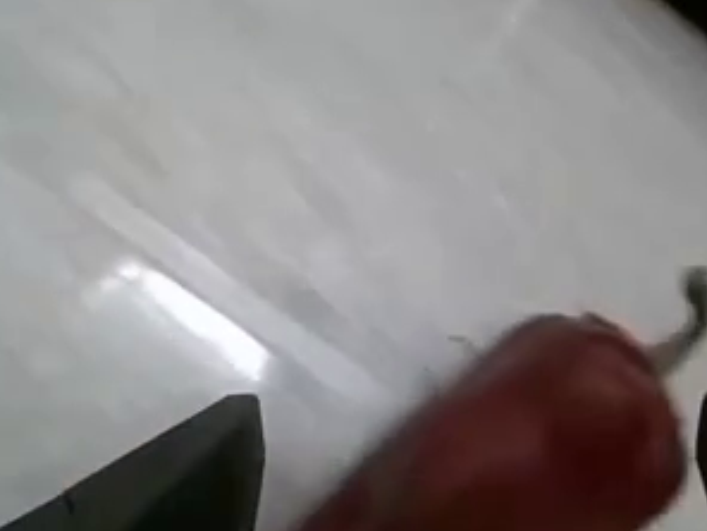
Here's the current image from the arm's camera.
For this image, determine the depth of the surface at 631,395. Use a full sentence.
The range from the camera to the surface at 631,395 is 13.9cm.
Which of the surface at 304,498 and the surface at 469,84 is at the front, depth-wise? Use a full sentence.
From the camera's viewpoint, the closer of the surface at 304,498 and the surface at 469,84 is the surface at 304,498.
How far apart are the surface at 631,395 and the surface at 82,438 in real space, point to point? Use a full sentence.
The distance from the surface at 631,395 to the surface at 82,438 is 10.4cm.
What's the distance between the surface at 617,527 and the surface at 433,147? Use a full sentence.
The surface at 617,527 and the surface at 433,147 sit about 9.1cm from each other.
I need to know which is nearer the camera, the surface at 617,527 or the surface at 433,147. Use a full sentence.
Depth-wise, of the surface at 617,527 and the surface at 433,147, the nearer is the surface at 617,527.
